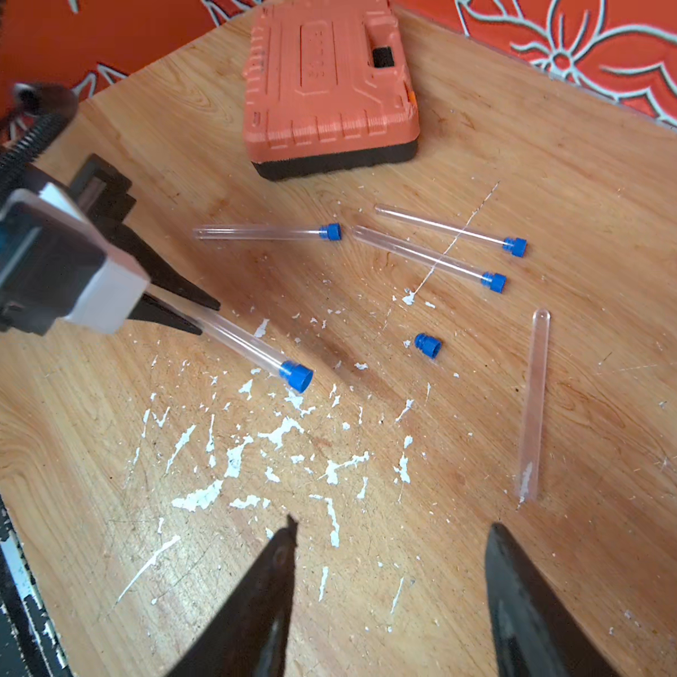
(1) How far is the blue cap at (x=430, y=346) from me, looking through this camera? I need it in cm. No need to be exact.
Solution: 32
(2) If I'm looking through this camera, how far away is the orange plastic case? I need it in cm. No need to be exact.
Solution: 43
